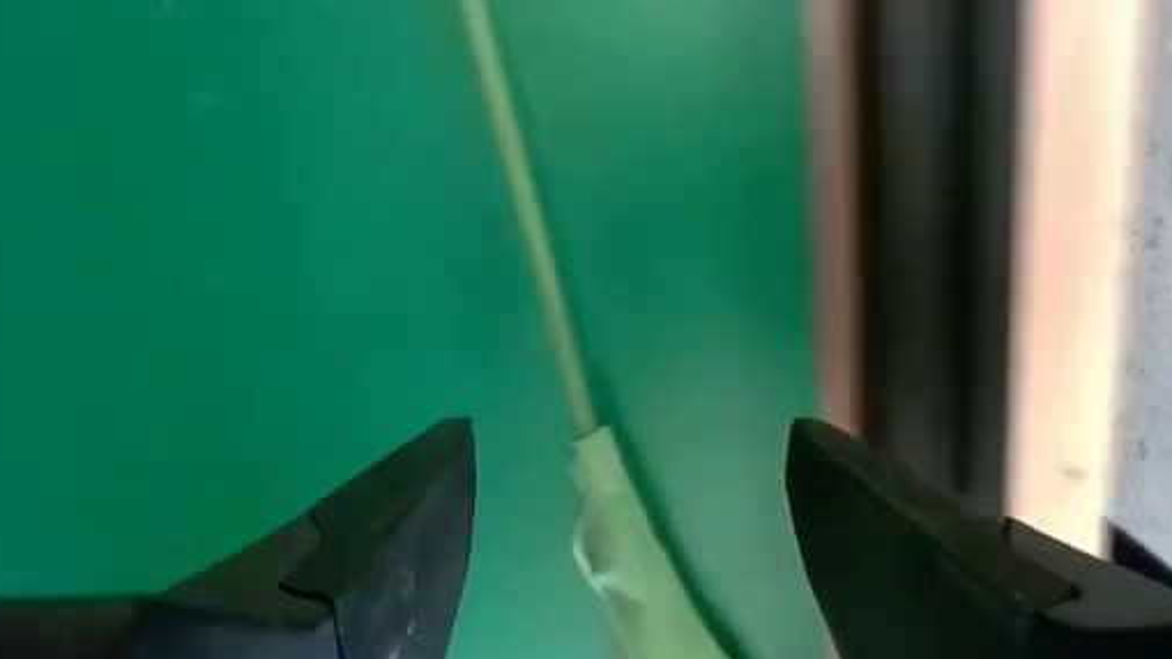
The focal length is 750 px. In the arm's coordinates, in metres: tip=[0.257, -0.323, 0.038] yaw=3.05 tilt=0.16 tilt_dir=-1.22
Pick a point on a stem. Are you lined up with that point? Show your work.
Stem: at (546, 286)
Spot straight below the gripper: (633, 392)
Gap right in the picture ~ -0.016 m
Gap up in the picture ~ 0.020 m
Picture right, in the arm's axes = (cos(yaw), sin(yaw)) = (cos(3.05), sin(3.05)) = (-0.996, 0.091)
Picture up, in the arm's axes = (-sin(yaw), cos(yaw)) = (-0.091, -0.996)
Move = gap right * picture right + gap up * picture up = -0.016 * (-0.996, 0.091) + 0.020 * (-0.091, -0.996) = (0.014, -0.021) m
New position = tip + move = (0.257, -0.323) + (0.014, -0.021) = (0.271, -0.344) m
Length of the move = sqrt(0.014**2 + (-0.021)**2) = 0.025 m
Lined up (within 0.02 m)? 0.025 >= 0.02, so no
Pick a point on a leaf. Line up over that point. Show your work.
Leaf: at (613, 579)
Spot straight below the gripper: (633, 392)
Gap right in the picture ~ -0.003 m
Gap up in the picture ~ -0.037 m
Picture right, in the arm's axes = (cos(yaw), sin(yaw)) = (cos(3.05), sin(3.05)) = (-0.996, 0.091)
Picture up, in the arm's axes = (-sin(yaw), cos(yaw)) = (-0.091, -0.996)
Move = gap right * picture right + gap up * picture up = -0.003 * (-0.996, 0.091) + (-0.037) * (-0.091, -0.996) = (0.006, 0.037) m
New position = tip + move = (0.257, -0.323) + (0.006, 0.037) = (0.263, -0.286) m
Length of the move = sqrt(0.006**2 + 0.037**2) = 0.037 m
Lined up before moving (within 0.02 m)? 0.037 >= 0.02, so no
